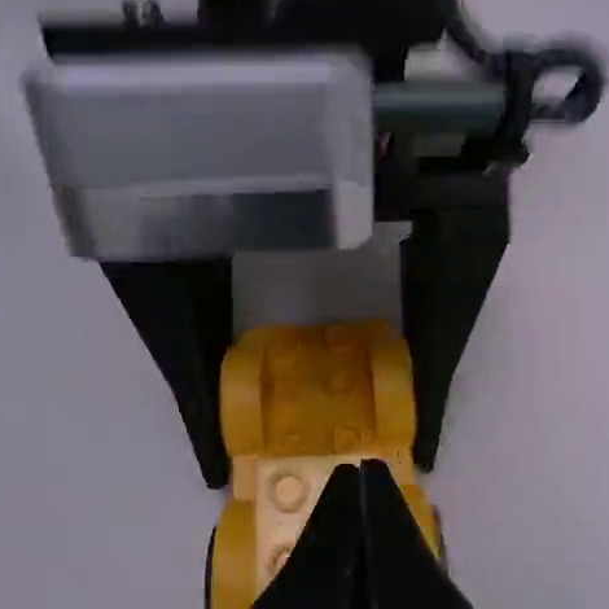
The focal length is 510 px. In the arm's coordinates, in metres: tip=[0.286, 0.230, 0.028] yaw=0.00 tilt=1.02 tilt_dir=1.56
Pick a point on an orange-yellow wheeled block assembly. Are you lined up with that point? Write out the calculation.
Orange-yellow wheeled block assembly: pixel (315, 398)
Going straight down, the gripper lands at: (362, 541)
Error right in the image ≈ -0.013 m
Error up in the image ≈ 0.036 m
Image right, in the arm's axes = (cos(yaw), sin(yaw)) = (cos(0.00), sin(0.00)) = (1.000, 0.000)
Image up, in the arm's axes = (-sin(yaw), cos(yaw)) = (0.000, 1.000)
Move = error right × image right + error up × image up = -0.013 × (1.000, 0.000) + 0.036 × (0.000, 1.000) = (-0.013, 0.036) m
New position = tip + move = (0.286, 0.230) + (-0.013, 0.036) = (0.273, 0.266) m
Distance to move = √((-0.013)² + 0.036²) = 0.038 m
Lined up (within 0.02 m)? 0.038 ≥ 0.02, so no
